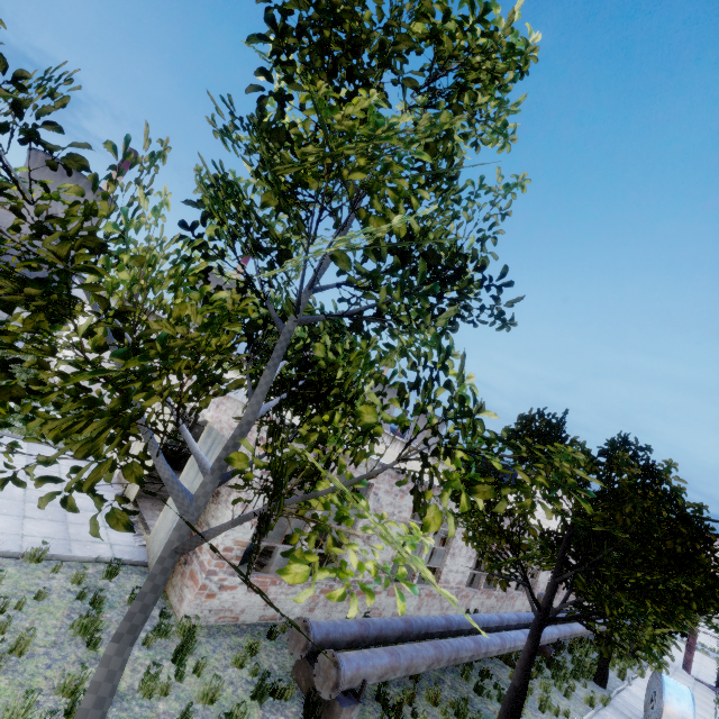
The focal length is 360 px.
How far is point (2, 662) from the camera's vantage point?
5605 mm

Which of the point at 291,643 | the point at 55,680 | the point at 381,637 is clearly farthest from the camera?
the point at 381,637

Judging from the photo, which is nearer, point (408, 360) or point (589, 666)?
point (408, 360)

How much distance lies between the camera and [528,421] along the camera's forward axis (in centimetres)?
1073

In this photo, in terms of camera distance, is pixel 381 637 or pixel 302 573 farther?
pixel 381 637

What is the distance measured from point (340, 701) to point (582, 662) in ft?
53.5

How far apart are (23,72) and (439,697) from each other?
43.4 ft

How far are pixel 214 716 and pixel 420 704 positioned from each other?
5505 millimetres

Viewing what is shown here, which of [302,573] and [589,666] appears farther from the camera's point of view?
[589,666]

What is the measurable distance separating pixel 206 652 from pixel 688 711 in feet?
54.0

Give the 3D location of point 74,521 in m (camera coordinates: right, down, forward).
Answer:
(-8.21, 4.68, 10.37)

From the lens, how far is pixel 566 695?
42.7 feet

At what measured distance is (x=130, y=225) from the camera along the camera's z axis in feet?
8.99

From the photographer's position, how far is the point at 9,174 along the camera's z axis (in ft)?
8.58

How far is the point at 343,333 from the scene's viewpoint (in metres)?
6.62

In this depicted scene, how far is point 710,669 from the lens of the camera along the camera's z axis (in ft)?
101

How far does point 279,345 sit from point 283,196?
6.20ft

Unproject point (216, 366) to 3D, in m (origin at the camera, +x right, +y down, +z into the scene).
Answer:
(-1.32, 0.07, 3.31)

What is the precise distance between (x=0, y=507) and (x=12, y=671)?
5824mm

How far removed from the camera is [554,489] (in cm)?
250

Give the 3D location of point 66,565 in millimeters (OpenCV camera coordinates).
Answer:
(-6843, 4820, 8406)

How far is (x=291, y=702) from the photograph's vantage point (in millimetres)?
7309

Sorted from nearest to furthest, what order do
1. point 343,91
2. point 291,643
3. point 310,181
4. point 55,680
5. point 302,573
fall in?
point 302,573
point 310,181
point 343,91
point 55,680
point 291,643
